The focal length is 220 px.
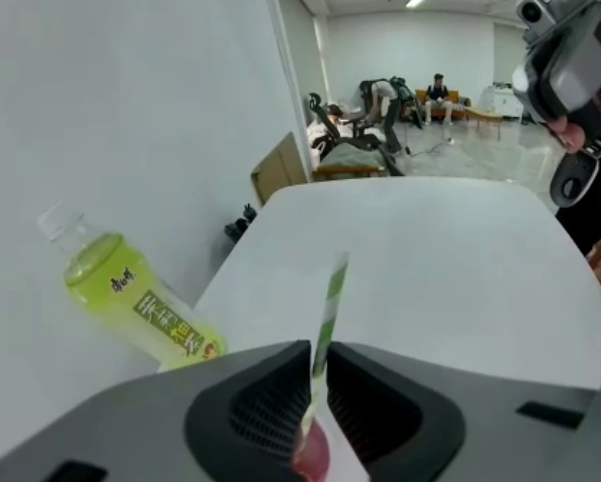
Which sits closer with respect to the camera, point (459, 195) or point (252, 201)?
point (459, 195)

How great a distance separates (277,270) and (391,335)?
188 millimetres

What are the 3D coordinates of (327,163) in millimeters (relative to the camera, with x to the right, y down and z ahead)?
(155, -449, 1210)

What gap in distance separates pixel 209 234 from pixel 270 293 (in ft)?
1.097

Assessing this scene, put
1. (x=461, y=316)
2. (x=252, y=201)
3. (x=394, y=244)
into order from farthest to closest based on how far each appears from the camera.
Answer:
1. (x=252, y=201)
2. (x=394, y=244)
3. (x=461, y=316)

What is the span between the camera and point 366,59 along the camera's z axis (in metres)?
3.917

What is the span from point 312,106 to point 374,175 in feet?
5.908

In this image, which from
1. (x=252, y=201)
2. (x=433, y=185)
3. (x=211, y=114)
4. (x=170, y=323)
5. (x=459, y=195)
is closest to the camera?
(x=170, y=323)

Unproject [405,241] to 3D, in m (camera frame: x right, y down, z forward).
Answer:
(0.163, 0.001, 0.315)

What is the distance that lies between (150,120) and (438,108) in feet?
20.914

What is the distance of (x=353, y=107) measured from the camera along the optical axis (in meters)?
4.570

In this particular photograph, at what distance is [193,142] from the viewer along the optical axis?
0.501 meters

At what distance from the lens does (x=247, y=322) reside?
27.5 cm

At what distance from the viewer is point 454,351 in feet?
0.607

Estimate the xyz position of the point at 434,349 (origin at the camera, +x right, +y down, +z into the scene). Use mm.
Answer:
(142, 118, 194)

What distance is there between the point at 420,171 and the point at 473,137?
2329mm

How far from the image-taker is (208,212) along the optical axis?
0.556 meters

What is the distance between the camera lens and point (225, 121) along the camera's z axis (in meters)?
0.629

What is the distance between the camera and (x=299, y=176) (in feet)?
4.176

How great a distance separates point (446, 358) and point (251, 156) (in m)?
0.823

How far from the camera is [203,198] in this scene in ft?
1.771

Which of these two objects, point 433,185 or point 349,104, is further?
point 349,104

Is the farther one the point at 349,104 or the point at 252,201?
the point at 349,104
